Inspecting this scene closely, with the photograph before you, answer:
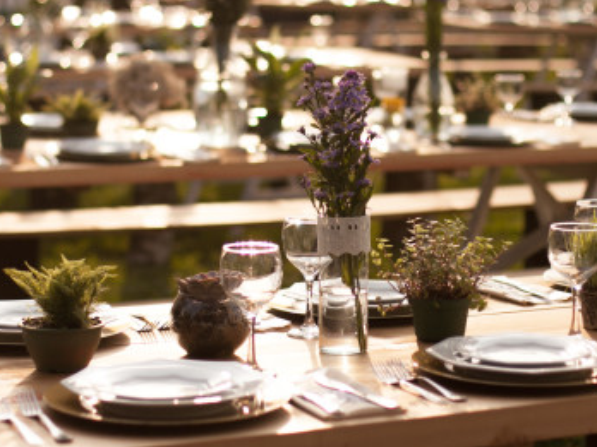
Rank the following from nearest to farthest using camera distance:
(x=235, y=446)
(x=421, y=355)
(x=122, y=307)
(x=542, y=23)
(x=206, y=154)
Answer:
(x=235, y=446), (x=421, y=355), (x=122, y=307), (x=206, y=154), (x=542, y=23)

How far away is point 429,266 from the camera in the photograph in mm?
2844

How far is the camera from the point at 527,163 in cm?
557

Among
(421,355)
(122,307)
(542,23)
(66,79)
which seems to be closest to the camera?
(421,355)

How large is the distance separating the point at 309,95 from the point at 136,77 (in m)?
3.02

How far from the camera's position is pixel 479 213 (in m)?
6.40

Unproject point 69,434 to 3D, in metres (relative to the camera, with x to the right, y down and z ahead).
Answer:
(-0.33, 0.30, 2.31)

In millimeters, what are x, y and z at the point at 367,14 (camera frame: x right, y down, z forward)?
(685, -2062, 15916)

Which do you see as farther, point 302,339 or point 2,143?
point 2,143

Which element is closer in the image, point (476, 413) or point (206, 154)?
point (476, 413)

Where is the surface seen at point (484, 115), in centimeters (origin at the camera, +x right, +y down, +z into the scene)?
(67, -39, 584)

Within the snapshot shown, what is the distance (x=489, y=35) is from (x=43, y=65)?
400 inches

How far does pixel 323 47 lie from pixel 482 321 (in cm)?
786

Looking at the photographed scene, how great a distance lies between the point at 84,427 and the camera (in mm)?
2341

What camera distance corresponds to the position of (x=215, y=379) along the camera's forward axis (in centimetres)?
248

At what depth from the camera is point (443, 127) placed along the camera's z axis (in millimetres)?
5641

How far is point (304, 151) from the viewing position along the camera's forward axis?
279 cm

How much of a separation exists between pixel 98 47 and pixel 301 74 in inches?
120

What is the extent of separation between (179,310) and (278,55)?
115 inches

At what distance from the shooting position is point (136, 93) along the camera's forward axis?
5.76 meters

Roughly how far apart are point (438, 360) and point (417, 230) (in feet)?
0.89

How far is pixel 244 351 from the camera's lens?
2805 millimetres
